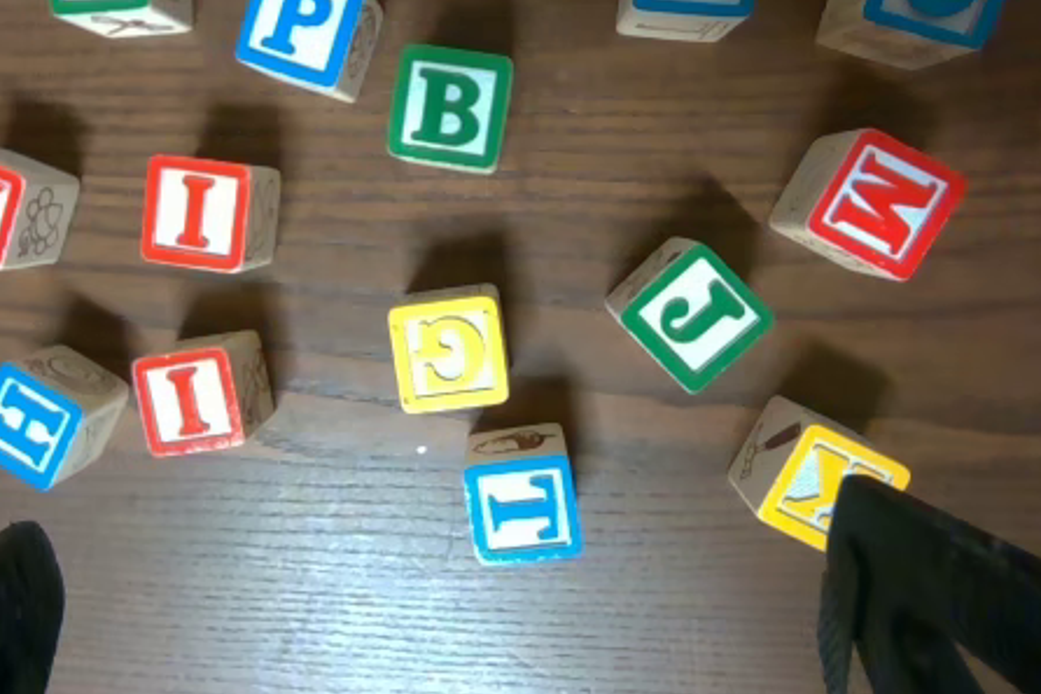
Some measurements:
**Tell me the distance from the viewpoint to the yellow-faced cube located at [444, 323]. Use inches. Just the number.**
8.2

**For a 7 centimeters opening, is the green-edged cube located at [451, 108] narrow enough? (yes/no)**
Yes.

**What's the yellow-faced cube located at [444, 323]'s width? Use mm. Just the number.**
30

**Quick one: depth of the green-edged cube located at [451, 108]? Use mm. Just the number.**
202

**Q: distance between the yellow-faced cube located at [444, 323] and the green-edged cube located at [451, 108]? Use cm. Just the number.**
5.8

